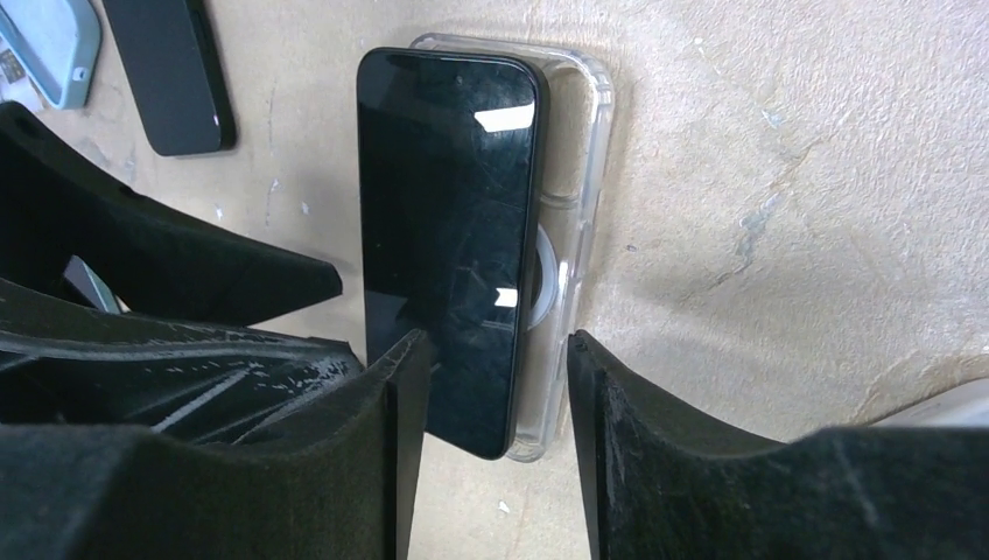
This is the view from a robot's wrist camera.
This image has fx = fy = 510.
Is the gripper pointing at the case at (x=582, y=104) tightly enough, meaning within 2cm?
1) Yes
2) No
2
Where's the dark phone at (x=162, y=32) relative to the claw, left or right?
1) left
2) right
1
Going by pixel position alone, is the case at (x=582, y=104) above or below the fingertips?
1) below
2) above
2
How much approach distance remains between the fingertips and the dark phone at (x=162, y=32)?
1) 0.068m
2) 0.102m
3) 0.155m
3
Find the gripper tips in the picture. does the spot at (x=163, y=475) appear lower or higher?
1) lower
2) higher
1
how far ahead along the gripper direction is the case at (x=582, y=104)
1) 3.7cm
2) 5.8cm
2
